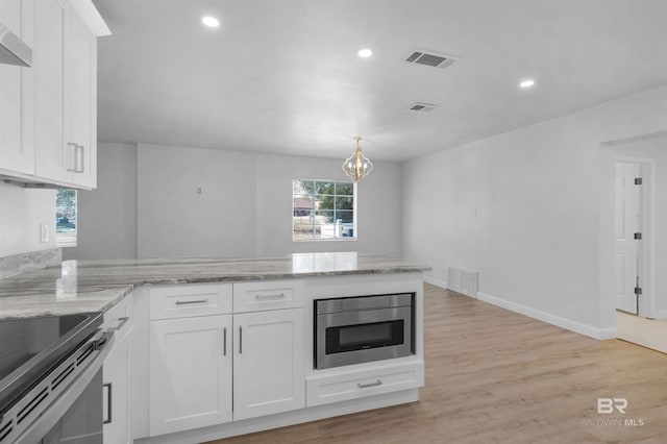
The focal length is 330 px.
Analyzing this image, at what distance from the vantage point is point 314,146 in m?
5.84

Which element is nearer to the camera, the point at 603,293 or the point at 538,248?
the point at 603,293

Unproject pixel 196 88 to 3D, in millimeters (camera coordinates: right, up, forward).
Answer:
(-1359, 1328, 3250)

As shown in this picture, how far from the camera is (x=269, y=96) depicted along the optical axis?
3473 mm

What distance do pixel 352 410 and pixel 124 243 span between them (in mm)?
5393

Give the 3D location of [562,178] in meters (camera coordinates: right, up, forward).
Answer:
(2.80, 0.53, 4.02)

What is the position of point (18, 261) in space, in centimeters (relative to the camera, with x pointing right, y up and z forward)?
(-181, -22, 188)

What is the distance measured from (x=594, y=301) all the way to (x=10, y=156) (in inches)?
194

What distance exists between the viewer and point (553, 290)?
13.4 feet

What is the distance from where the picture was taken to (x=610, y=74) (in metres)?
2.87

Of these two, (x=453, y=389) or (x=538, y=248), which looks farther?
(x=538, y=248)

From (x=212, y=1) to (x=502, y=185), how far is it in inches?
175

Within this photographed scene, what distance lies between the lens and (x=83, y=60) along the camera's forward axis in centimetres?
181

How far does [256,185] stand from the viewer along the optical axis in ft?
21.4

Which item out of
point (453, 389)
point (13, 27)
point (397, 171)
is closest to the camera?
point (13, 27)

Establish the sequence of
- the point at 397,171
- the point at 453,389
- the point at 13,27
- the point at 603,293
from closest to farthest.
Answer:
the point at 13,27
the point at 453,389
the point at 603,293
the point at 397,171

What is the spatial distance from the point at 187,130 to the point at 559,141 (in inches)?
199

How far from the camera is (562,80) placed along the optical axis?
301 cm

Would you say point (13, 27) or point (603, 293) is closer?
point (13, 27)

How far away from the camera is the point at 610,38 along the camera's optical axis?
2.30m

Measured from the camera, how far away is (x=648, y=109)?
3164mm

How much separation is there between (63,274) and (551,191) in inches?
193

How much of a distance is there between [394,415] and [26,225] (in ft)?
8.66
